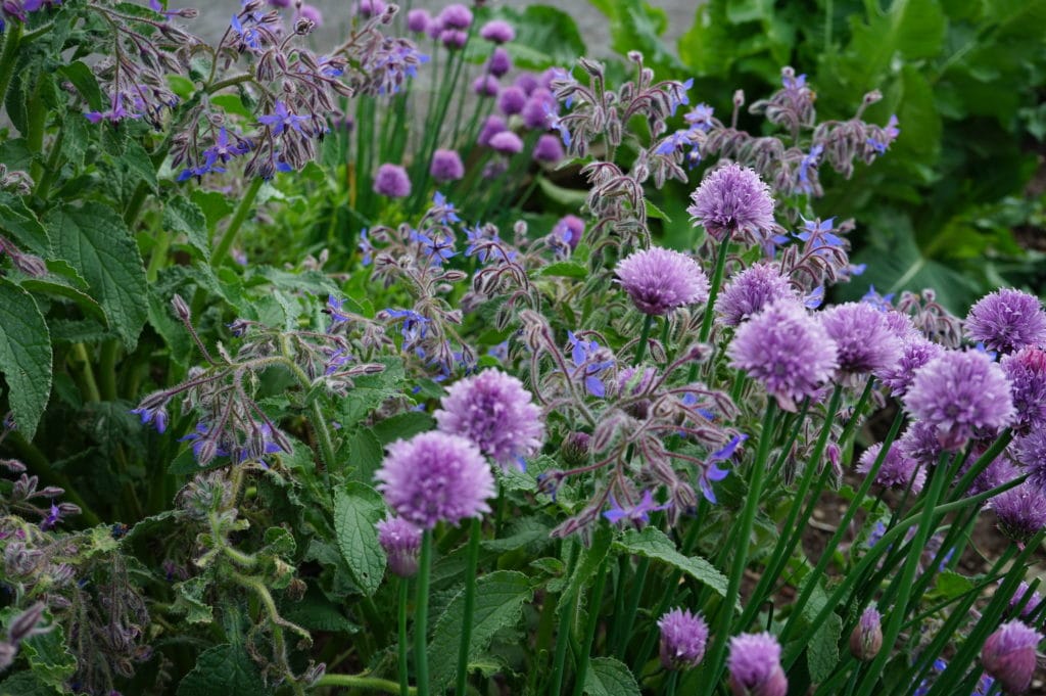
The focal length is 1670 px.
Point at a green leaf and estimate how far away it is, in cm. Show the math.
Position in the image: (103, 263)
Opposite edges: (70, 205), (140, 331)
Span in the image = sqrt((140 - 70)**2 + (331 - 205)**2) = 144 px
Actual span ~ 6.1 cm
Distance from the camera = focal length * actual span / span in the image = 1670 * 6.1 / 144 = 70.7 cm
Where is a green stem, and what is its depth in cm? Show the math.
Position in the image: (739, 553)
Opposite edges: (707, 694), (773, 402)
Span in the image = sqrt((773 - 707)**2 + (694 - 402)**2) = 299 px
Actual span ~ 9.5 cm
Distance from the camera = focal length * actual span / span in the image = 1670 * 9.5 / 299 = 53.1 cm
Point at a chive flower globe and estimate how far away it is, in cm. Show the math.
Position in the image: (435, 479)
Opposite edges: (376, 473), (492, 485)
Span in the image = sqrt((492 - 376)**2 + (485 - 473)**2) = 117 px
Actual span ~ 3.4 cm
Distance from the camera = focal length * actual span / span in the image = 1670 * 3.4 / 117 = 48.5 cm
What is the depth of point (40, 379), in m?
0.662
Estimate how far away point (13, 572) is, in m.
0.594
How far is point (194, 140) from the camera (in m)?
0.693
